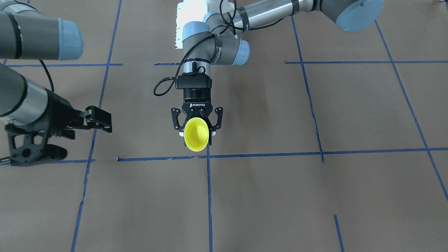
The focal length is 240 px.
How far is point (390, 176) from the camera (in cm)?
83.7
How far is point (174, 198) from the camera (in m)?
0.775
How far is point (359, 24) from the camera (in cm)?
71.1
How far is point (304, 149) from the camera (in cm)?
85.8
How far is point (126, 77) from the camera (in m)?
0.954
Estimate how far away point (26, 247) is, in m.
0.700
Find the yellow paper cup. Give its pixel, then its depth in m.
(196, 134), 0.633 m
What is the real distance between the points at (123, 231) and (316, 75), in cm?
90.6
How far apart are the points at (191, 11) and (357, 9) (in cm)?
61.9
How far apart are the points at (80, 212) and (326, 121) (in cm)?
89.4
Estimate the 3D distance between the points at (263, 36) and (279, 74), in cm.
20.6
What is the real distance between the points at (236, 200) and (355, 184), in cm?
40.6
